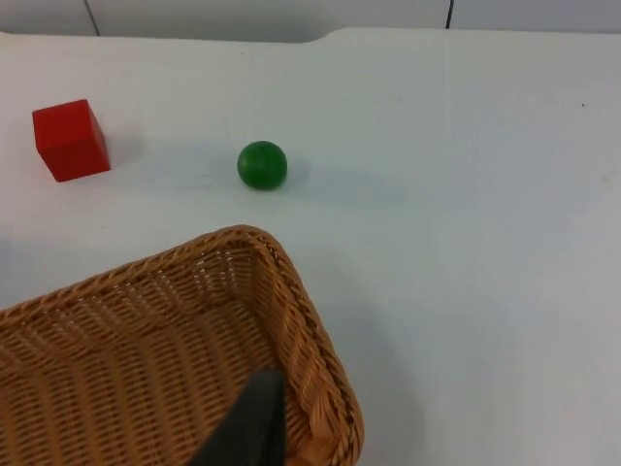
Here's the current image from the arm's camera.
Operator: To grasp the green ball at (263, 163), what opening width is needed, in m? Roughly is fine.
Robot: roughly 0.04 meters
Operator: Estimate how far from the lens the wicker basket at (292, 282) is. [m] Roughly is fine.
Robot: The wicker basket at (292, 282) sits about 0.42 meters away.
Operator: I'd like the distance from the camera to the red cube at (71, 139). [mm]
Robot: It's 518 millimeters away.
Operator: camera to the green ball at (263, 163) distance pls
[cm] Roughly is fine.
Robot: The camera is 52 centimeters from the green ball at (263, 163).
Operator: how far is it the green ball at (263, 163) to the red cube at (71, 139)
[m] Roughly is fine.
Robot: Roughly 0.17 meters.
